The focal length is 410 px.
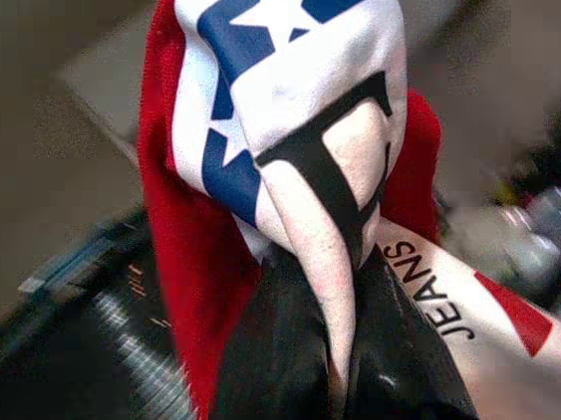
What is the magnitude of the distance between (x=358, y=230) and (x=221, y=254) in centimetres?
4.7

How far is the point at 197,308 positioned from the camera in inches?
4.01

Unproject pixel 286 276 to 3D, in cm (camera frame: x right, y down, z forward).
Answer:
(0.1, 1.1, 6.6)

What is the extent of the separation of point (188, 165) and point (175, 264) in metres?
0.03

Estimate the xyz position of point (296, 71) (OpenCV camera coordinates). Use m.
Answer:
(0.003, -0.022, 0.063)

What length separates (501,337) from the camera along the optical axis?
84 mm

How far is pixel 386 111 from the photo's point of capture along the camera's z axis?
0.07 metres

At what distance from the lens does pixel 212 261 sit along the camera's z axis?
10.1cm

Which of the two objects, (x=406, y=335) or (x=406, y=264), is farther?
(x=406, y=264)

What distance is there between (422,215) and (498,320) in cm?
3.7

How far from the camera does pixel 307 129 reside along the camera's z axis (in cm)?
6.2

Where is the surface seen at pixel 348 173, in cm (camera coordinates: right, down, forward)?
(1.0, -0.6, 6.2)

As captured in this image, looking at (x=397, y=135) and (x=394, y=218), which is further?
(x=394, y=218)

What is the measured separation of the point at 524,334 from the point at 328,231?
0.05 metres

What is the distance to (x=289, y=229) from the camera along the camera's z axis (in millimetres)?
63

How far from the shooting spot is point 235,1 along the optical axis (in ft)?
0.22

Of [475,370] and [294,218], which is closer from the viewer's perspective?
[294,218]

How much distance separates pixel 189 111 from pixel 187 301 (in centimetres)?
4.8

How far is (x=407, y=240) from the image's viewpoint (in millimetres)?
102

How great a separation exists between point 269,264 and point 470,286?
0.05 m

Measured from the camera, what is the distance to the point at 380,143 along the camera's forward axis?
6.5cm
